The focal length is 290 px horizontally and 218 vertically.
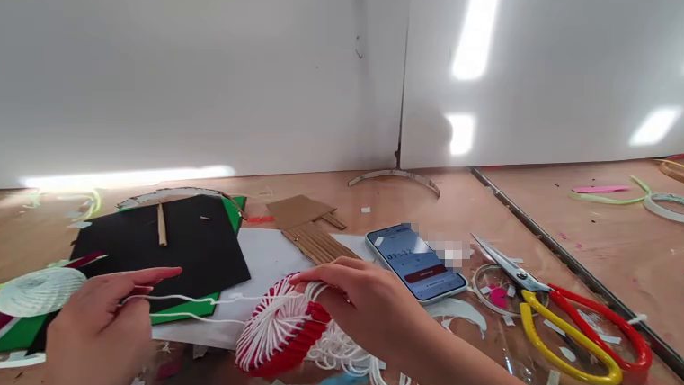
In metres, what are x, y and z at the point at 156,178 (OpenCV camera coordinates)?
(-0.413, -0.040, 0.685)

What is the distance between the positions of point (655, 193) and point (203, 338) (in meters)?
0.794

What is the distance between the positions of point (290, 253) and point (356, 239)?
0.099 m

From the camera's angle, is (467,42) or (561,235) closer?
(561,235)

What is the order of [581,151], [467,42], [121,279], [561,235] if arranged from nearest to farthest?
[121,279], [561,235], [467,42], [581,151]

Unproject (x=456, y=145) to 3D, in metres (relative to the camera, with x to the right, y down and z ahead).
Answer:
(0.241, -0.129, 0.581)

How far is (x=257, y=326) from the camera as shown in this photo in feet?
0.886

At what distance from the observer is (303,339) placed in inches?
9.08

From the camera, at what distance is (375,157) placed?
654 mm

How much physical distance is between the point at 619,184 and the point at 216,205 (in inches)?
31.89

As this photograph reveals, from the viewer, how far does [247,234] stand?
467 mm

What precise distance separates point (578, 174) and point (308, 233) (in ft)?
1.995

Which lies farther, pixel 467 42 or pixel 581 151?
pixel 581 151

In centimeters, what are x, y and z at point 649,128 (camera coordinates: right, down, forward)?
(68.5, -18.8, 58.2)

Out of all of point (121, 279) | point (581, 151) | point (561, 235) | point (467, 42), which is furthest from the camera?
point (581, 151)

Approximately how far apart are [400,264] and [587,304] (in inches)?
8.64

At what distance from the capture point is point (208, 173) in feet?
2.140

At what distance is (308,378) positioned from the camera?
0.260 meters

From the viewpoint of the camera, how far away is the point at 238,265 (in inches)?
15.63

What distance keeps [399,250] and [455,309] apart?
116 millimetres

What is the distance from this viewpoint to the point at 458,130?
562mm

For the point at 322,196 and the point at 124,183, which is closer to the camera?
the point at 322,196

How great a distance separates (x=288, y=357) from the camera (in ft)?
0.752
